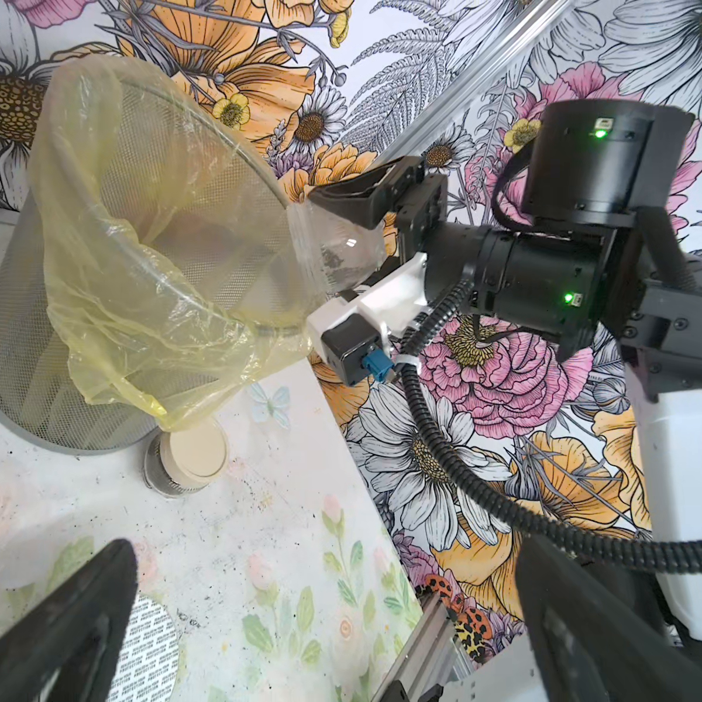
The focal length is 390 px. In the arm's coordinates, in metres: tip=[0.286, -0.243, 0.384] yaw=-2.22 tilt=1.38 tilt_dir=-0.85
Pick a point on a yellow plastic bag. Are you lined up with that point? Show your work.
Yellow plastic bag: at (186, 286)
Going straight down, the gripper lands: left of the image
Gap right in the image ≈ -0.033 m (measured in the arm's xy plane; from this camera angle, the point appears right of the landing spot)
Gap up in the image ≈ 0.169 m
Image right, in the arm's axes = (cos(yaw), sin(yaw)) = (cos(-2.22), sin(-2.22)) = (-0.605, -0.797)
Image up, in the arm's axes = (-sin(yaw), cos(yaw)) = (0.797, -0.605)
Move = gap right · image right + gap up · image up = -0.033 · (-0.605, -0.797) + 0.169 · (0.797, -0.605) = (0.155, -0.076) m
New position = tip + move = (0.286, -0.243) + (0.155, -0.076) = (0.441, -0.319) m
Distance to move = √(0.155² + (-0.076)²) = 0.173 m
Lined up (within 0.02 m)? 0.173 ≥ 0.02, so no
